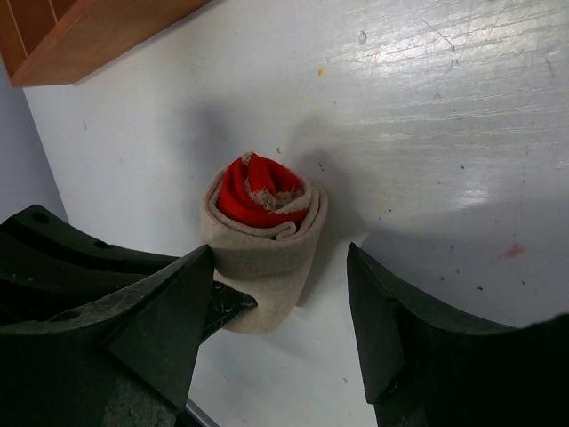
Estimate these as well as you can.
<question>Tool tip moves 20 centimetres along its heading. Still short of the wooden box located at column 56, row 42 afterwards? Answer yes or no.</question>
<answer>No.</answer>
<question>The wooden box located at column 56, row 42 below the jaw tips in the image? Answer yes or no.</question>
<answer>No.</answer>
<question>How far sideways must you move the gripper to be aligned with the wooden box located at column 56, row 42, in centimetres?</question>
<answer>12.8 centimetres left.</answer>
